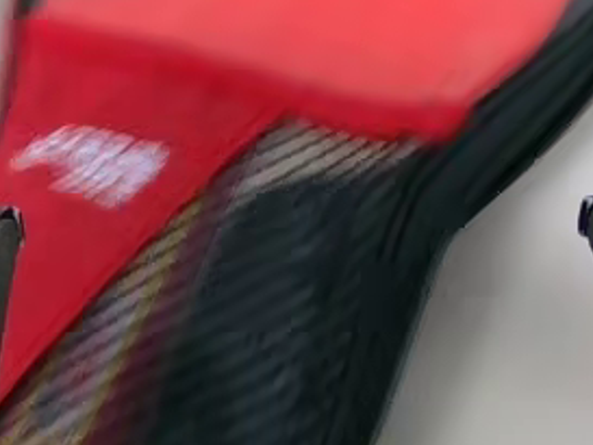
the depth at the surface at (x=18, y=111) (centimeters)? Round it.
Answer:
Estimated at 22 cm.
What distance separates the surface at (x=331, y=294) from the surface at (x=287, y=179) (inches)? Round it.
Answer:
~1 in
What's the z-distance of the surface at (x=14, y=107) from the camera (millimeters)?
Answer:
Roughly 219 mm.
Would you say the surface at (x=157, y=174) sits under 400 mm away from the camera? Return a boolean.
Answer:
true
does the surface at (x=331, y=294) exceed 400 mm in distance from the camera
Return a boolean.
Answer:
false
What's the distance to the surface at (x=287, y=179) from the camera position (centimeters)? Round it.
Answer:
19 cm, roughly.
